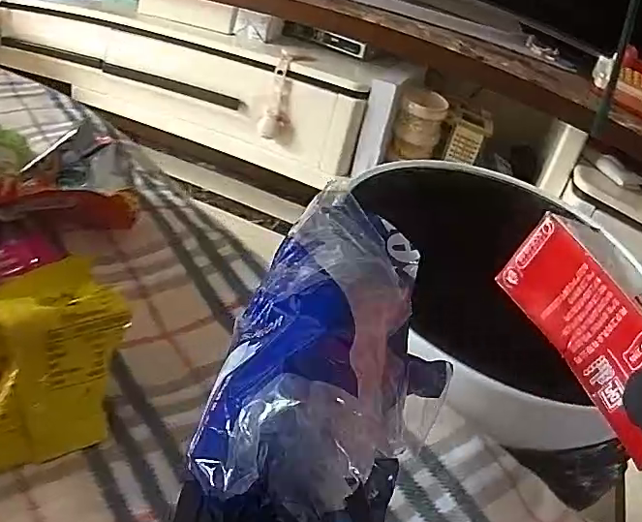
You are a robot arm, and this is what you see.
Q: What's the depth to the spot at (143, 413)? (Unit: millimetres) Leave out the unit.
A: 207
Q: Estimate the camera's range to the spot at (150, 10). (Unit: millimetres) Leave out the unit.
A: 1190
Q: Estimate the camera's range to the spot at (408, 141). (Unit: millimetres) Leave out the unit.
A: 1139
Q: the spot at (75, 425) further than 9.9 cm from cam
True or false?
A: true
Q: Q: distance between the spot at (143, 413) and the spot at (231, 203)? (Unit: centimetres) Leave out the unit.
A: 103.8
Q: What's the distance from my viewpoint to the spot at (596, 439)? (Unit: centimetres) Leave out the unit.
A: 23.7
